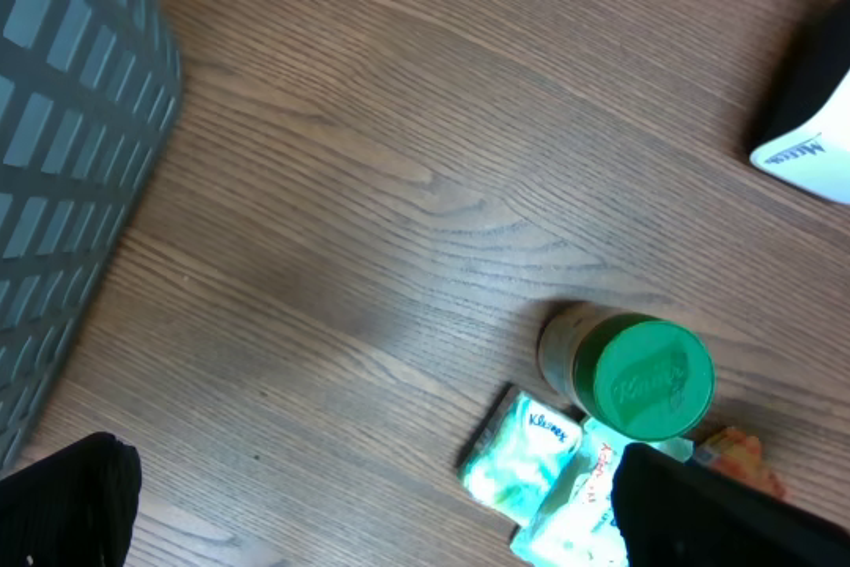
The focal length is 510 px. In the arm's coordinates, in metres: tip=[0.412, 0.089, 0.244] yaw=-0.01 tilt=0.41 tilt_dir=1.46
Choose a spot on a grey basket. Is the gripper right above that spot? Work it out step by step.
Grey basket: at (24, 96)
Going straight down, the gripper lands at: (352, 317)
Gap right in the image ≈ -0.109 m
Gap up in the image ≈ 0.090 m
Image right, in the arm's axes = (cos(yaw), sin(yaw)) = (cos(-0.01), sin(-0.01)) = (1.000, -0.010)
Image up, in the arm's axes = (-sin(yaw), cos(yaw)) = (0.010, 1.000)
Move = gap right × image right + gap up × image up = -0.109 × (1.000, -0.010) + 0.090 × (0.010, 1.000) = (-0.108, 0.091) m
New position = tip + move = (0.412, 0.089) + (-0.108, 0.091) = (0.304, 0.180) m
Length of the move = √((-0.108)² + 0.091²) = 0.141 m
Lined up (within 0.02 m)? 0.141 ≥ 0.02, so no
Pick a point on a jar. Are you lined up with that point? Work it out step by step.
Jar: at (628, 364)
Going straight down, the gripper lands at: (352, 317)
Gap right in the image ≈ 0.142 m
Gap up in the image ≈ -0.015 m
Image right, in the arm's axes = (cos(yaw), sin(yaw)) = (cos(-0.01), sin(-0.01)) = (1.000, -0.010)
Image up, in the arm's axes = (-sin(yaw), cos(yaw)) = (0.010, 1.000)
Move = gap right × image right + gap up × image up = 0.142 × (1.000, -0.010) + (-0.015) × (0.010, 1.000) = (0.142, -0.016) m
New position = tip + move = (0.412, 0.089) + (0.142, -0.016) = (0.554, 0.073) m
Length of the move = √(0.142² + (-0.016)²) = 0.143 m
Lined up (within 0.02 m)? 0.143 ≥ 0.02, so no
